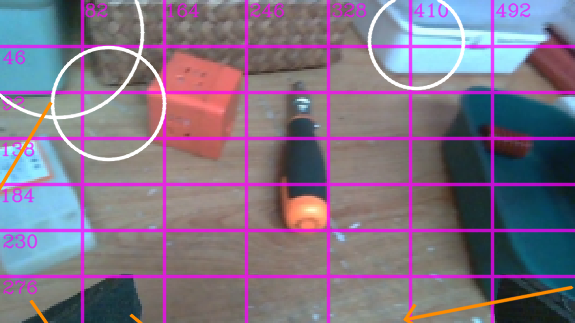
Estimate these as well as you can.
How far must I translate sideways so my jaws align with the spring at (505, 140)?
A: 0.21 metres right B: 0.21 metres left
A
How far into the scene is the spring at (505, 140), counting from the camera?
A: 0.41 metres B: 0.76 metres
A
